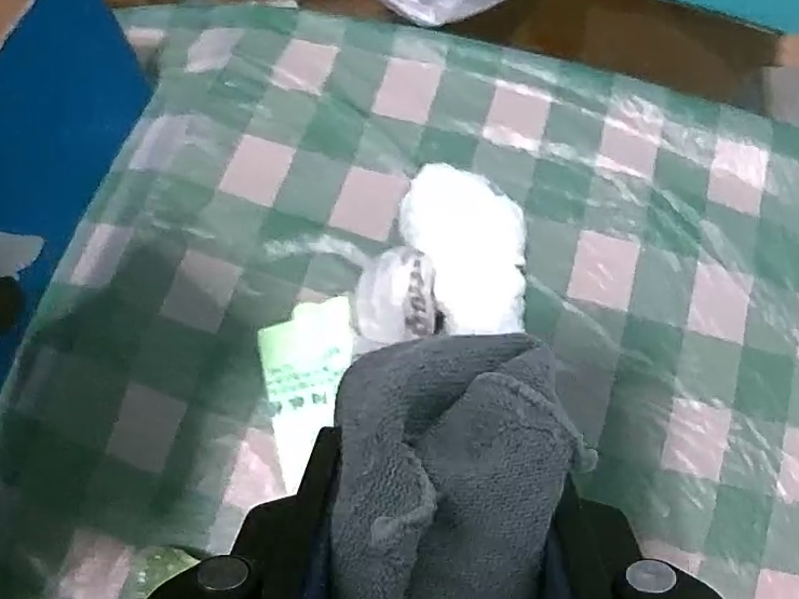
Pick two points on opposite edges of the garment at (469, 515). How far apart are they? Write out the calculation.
Real size: about 3.2 cm
Edge pixels: (332, 515), (552, 515)
Size in pixels = 552 - 332 = 220 px
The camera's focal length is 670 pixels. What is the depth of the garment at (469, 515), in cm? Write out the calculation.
Distance = focal length * real size / size in pixels = 670 * 3.2 / 220 = 9.7 cm
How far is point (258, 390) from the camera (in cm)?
28.6
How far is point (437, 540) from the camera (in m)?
0.09
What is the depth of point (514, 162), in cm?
33.1
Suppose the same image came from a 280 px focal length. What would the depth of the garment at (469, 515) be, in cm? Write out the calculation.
Distance = focal length * real size / size in pixels = 280 * 3.2 / 220 = 4.1 cm
